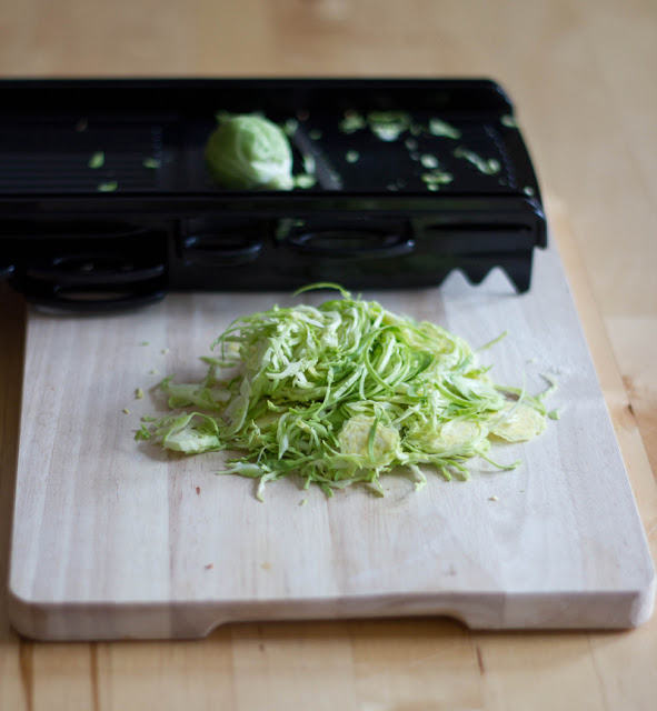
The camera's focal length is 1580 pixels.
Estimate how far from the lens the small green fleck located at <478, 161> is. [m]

Maybe 0.710 m.

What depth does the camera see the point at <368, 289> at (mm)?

It's 688 mm away.

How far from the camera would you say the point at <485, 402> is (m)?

I'd estimate 0.606 m.

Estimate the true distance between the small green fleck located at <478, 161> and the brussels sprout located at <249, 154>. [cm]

The distance is about 10.5 cm.

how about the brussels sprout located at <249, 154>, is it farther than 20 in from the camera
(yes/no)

Yes.

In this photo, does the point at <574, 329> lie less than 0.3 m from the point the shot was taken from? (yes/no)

No.

